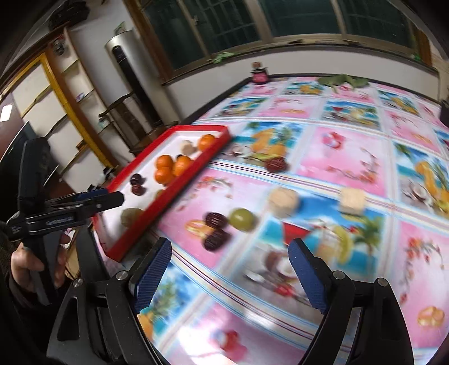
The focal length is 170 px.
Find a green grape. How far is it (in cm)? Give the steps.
Pixel: (241, 219)
Endpoints: (237, 229), (248, 210)
Size in pixels = sqrt((248 - 237)^2 + (229 - 210)^2) = 22 px
Actual size ≈ 2.2 cm
Depth = focal length * actual size / size in pixels = 170 * 2.2 / 22 = 17.0 cm
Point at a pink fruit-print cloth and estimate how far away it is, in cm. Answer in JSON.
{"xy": [350, 168], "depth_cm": 18.1}
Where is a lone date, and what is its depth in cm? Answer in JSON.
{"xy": [276, 164], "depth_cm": 21.3}
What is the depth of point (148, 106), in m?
1.549
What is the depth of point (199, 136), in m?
0.369
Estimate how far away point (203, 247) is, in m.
0.185
